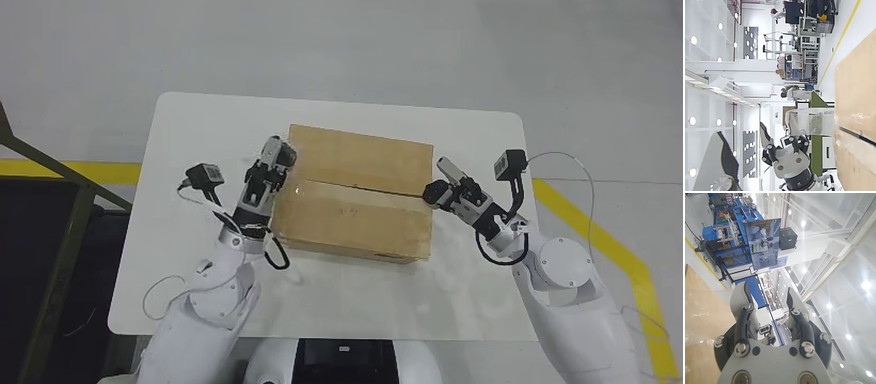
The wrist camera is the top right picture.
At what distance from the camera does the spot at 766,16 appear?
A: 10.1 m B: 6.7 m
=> B
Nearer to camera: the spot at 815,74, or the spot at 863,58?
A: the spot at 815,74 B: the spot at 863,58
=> B
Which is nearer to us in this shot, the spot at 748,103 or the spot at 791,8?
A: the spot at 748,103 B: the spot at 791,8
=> B
